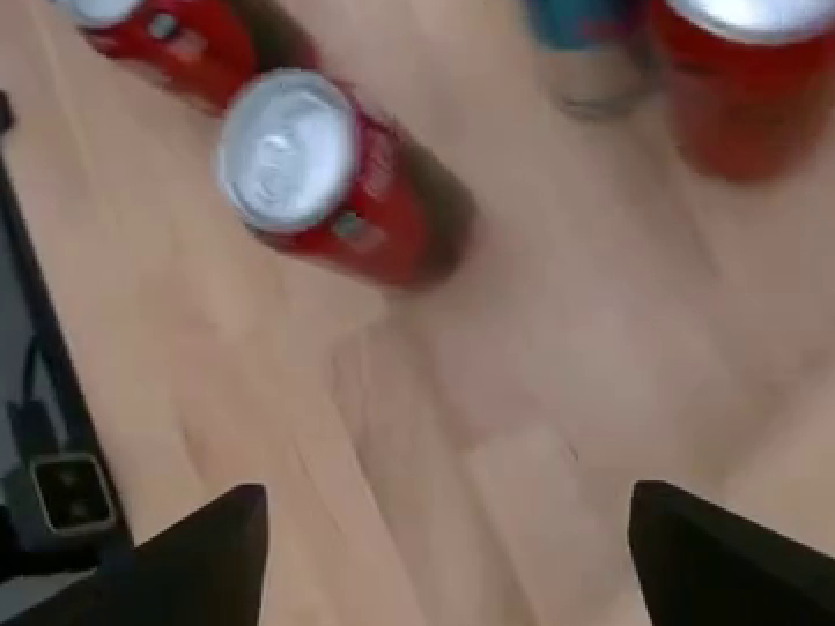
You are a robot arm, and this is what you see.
Once the picture is given a quarter turn to the right, is the red can located at (338, 190) positioned lower or higher than the silver-and-blue can located at (586, 63)?
A) lower
B) higher
B) higher

From the viewpoint of someone standing in front of the camera but facing toward the lens, on which side, left or right, does the silver-and-blue can located at (586, 63) sit relative to the red can located at (338, 190)?
A) right
B) left
B) left

